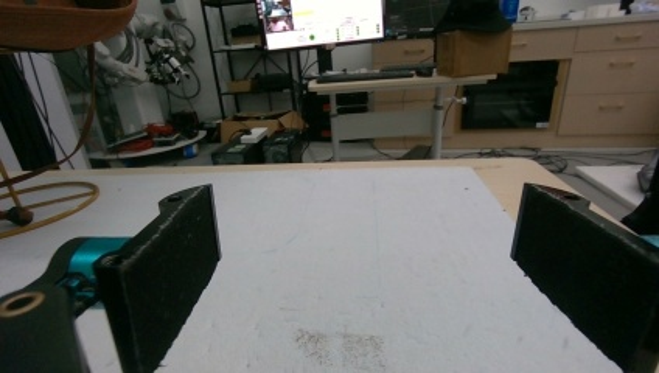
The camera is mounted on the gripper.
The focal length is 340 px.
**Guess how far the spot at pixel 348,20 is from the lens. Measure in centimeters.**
Looks like 165.4 cm.

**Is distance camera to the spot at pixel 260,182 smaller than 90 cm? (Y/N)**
Y.

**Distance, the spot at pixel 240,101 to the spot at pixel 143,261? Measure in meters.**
I get 3.578 m.

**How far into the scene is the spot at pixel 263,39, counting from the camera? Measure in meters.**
Somewhere near 1.717 m.

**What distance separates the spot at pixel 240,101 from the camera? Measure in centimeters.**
Somewhere near 342.1 cm.

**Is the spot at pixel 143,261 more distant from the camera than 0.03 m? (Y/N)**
Y.

